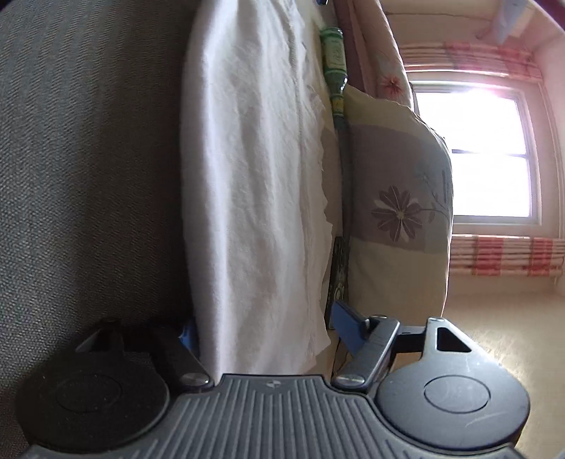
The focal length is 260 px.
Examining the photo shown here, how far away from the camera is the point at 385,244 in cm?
45.5

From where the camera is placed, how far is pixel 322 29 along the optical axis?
0.42 metres

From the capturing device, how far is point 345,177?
1.648ft

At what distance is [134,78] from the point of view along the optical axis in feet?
0.29

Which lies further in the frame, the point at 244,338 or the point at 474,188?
the point at 474,188

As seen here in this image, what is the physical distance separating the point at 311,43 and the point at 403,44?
8.095ft

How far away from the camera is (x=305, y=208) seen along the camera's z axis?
0.27m

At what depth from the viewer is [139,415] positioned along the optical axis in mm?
40

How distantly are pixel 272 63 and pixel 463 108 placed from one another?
2.80 metres

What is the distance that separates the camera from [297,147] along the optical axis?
25.6cm

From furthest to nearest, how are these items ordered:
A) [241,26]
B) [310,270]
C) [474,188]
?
1. [474,188]
2. [310,270]
3. [241,26]

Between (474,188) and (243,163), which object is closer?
(243,163)

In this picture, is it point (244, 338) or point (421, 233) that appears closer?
point (244, 338)

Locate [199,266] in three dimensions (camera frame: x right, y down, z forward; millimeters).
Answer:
(-36, 12, 126)

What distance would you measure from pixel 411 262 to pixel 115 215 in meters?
0.49

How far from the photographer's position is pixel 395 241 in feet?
1.49

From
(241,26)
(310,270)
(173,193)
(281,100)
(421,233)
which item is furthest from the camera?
(421,233)

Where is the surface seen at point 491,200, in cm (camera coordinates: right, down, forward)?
(213.0, -41.5, 189.2)

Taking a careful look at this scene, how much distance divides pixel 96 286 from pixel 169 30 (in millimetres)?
134

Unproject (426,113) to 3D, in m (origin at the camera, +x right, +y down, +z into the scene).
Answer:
(1.529, -1.291, 2.061)

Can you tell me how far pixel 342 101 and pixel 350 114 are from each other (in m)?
0.04

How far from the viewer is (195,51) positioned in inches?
4.73

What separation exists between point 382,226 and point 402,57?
2.42 metres
